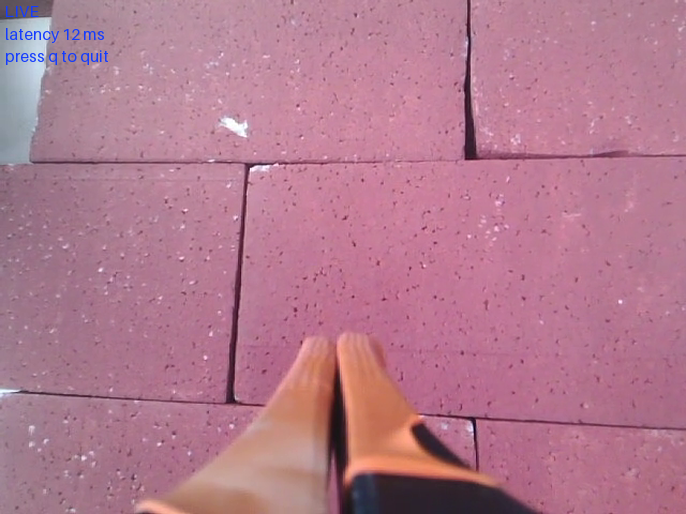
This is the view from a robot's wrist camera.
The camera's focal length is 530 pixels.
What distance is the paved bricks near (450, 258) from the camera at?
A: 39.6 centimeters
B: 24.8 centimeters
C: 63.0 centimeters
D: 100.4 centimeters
B
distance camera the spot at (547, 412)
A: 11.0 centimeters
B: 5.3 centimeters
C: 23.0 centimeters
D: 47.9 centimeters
C
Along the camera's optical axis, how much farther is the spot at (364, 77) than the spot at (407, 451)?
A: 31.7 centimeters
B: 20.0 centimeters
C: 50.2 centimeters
B
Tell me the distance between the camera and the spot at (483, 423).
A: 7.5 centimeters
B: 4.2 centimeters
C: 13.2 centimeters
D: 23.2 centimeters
D
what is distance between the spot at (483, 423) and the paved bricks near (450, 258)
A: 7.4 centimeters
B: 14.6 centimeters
A
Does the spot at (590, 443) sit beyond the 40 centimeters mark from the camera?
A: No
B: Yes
A
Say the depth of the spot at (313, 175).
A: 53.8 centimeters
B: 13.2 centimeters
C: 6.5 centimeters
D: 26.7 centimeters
D
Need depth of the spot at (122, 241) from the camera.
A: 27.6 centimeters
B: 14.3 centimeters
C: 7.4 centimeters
A
